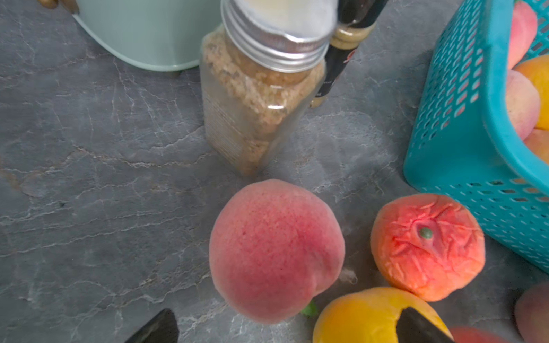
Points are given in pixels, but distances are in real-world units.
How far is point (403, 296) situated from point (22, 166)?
9.52 inches

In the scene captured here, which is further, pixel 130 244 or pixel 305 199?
pixel 130 244

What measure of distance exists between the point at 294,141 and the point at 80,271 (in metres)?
0.166

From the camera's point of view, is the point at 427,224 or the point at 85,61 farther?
the point at 85,61

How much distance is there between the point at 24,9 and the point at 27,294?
7.16 inches

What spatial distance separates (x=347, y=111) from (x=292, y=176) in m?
0.087

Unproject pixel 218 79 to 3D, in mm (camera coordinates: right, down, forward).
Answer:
(-24, -37, 106)

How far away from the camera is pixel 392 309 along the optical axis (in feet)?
0.390

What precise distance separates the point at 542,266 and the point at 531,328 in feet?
0.221

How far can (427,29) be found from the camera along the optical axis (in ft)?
0.954

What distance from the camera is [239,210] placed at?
0.364 feet

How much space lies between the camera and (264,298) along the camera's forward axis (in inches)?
3.95

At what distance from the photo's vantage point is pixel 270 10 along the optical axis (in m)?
0.079

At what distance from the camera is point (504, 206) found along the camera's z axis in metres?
0.157

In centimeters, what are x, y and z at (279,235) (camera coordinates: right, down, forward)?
(0.2, 2.6, 9.8)

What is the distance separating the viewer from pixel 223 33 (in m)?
0.100

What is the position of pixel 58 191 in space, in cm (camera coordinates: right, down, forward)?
(-13.4, 1.2, 15.1)

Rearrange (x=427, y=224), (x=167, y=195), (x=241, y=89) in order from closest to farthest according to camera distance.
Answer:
(x=241, y=89) < (x=427, y=224) < (x=167, y=195)

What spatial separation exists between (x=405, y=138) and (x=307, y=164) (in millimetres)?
114

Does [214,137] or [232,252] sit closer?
[232,252]

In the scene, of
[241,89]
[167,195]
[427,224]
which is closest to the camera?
[241,89]

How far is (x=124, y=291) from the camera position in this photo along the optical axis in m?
0.143

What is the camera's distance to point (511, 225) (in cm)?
17.3
